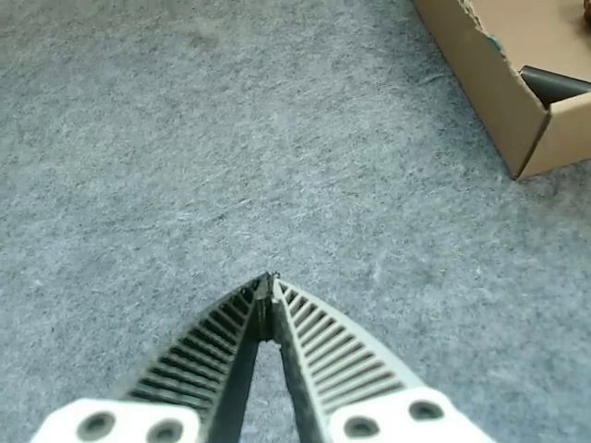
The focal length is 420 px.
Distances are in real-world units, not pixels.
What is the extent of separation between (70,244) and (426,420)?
0.761 feet

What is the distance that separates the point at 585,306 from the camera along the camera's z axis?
0.17 meters

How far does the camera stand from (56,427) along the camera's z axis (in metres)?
0.07

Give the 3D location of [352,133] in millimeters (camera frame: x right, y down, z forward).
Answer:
(32, -49, 233)

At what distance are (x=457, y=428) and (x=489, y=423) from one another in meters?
0.11

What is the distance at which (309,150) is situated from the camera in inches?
9.22

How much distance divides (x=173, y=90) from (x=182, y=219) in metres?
0.10

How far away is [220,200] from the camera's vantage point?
9.21 inches

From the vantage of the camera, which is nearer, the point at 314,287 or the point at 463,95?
the point at 314,287

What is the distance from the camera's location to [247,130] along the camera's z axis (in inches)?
9.87

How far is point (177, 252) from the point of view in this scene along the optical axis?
0.23m

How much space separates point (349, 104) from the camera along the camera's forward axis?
9.52 inches

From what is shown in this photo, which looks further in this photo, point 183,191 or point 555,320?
point 183,191

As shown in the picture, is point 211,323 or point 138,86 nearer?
point 211,323

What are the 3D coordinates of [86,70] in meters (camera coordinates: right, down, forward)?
(-0.155, -0.112, 0.310)

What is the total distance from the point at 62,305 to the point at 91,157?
0.10m

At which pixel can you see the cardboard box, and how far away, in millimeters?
[480,75], 198 millimeters

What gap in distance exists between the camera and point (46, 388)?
0.21m
